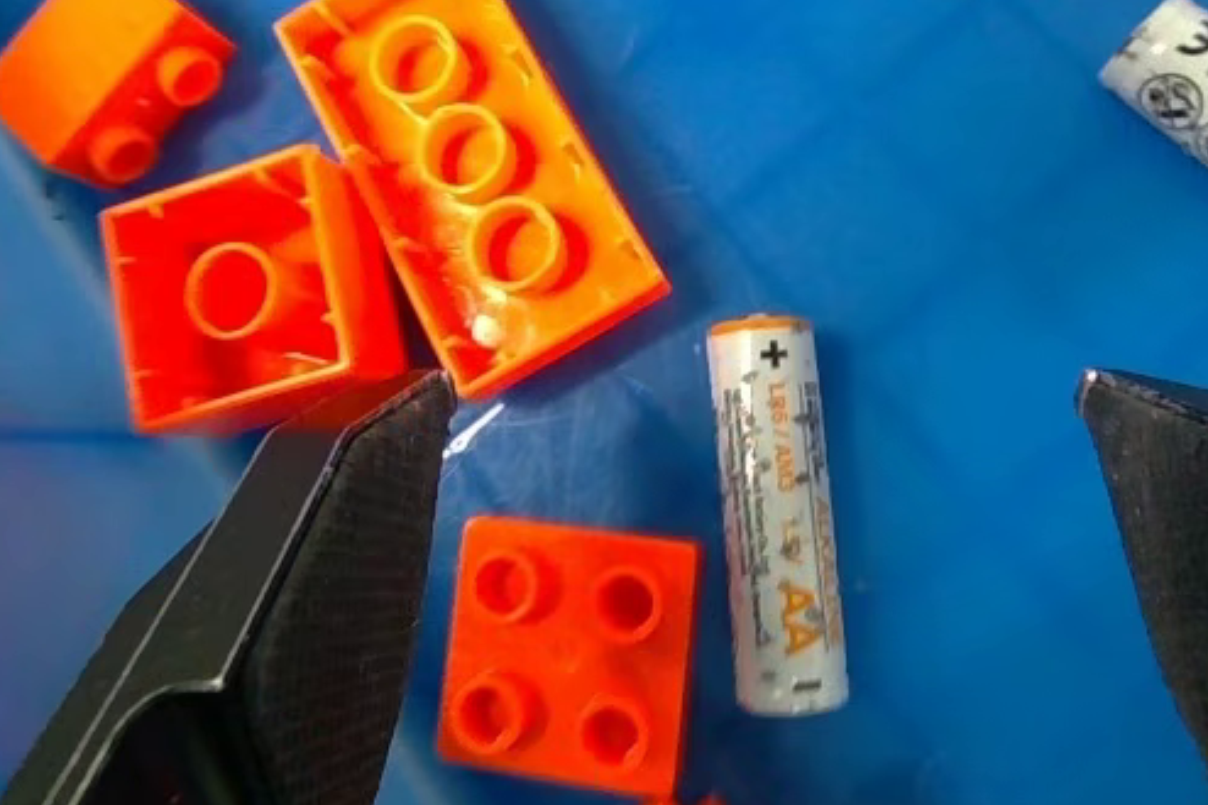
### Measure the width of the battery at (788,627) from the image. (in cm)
1.4 centimetres.

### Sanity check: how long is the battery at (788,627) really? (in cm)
5.1 centimetres.

